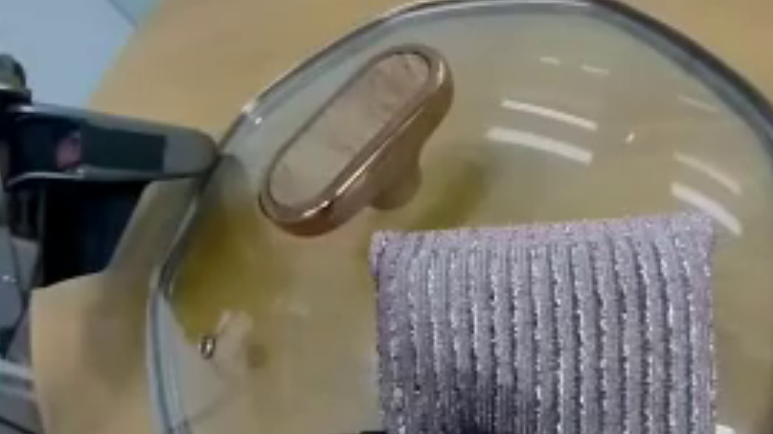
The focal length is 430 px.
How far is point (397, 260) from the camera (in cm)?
11.8
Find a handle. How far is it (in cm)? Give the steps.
Pixel: (354, 136)
Opposite edges: (285, 228), (448, 66)
Size in pixels = √((448 − 285)² + (228 − 66)²) = 230 px
True size ≈ 7.0 cm
Distance from the camera = focal length × true size / size in pixels = 430 × 7.0 / 230 = 13.1 cm
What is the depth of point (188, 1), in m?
0.453
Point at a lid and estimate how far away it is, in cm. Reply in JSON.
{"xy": [349, 257], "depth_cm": 19.9}
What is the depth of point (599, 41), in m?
0.204
